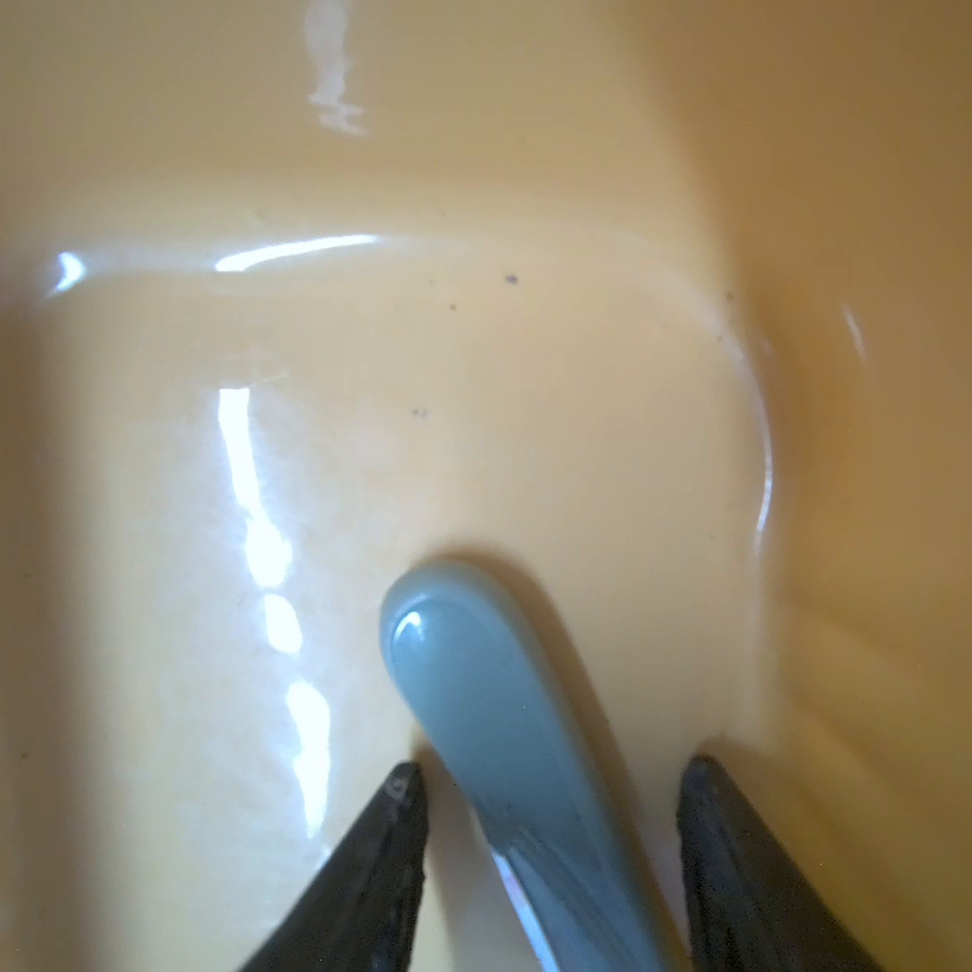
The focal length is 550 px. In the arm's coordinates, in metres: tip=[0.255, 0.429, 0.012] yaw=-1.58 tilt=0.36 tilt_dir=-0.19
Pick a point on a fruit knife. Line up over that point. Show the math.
Fruit knife: at (501, 733)
Spot straight below the gripper: (544, 793)
Gap right in the picture: about -0.007 m
Gap up in the picture: about 0.012 m
Picture right, in the arm's axes = (cos(yaw), sin(yaw)) = (cos(-1.58), sin(-1.58)) = (-0.009, -1.000)
Picture up, in the arm's axes = (-sin(yaw), cos(yaw)) = (1.000, -0.009)
Move = gap right * picture right + gap up * picture up = -0.007 * (-0.009, -1.000) + 0.012 * (1.000, -0.009) = (0.012, 0.007) m
Target = tip + move = (0.255, 0.429) + (0.012, 0.007) = (0.267, 0.436) m
Distance to move = sqrt(0.012^2 + 0.007^2) = 0.014 m
Lined up already (within 0.02 m)? 0.014 < 0.02, so yes
